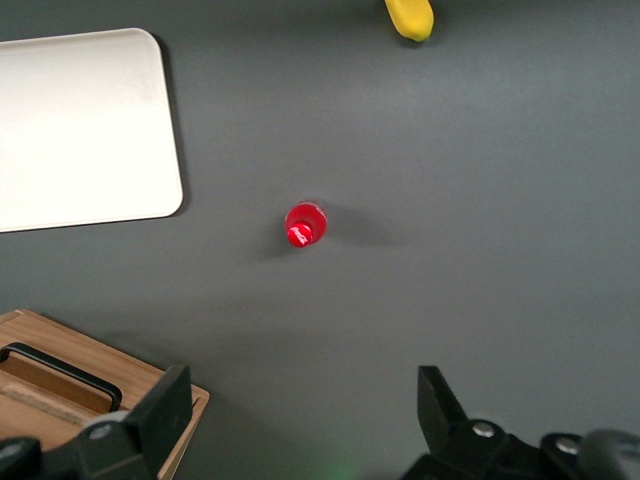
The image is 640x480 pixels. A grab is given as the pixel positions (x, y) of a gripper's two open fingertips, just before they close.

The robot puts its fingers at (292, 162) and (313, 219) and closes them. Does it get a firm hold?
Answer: No

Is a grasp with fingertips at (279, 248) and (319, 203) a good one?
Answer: Yes

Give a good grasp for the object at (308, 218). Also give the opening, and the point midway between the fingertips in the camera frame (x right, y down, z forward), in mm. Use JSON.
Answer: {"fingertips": [[285, 257], [325, 203]], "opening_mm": 77, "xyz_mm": [-22, -11, 439]}

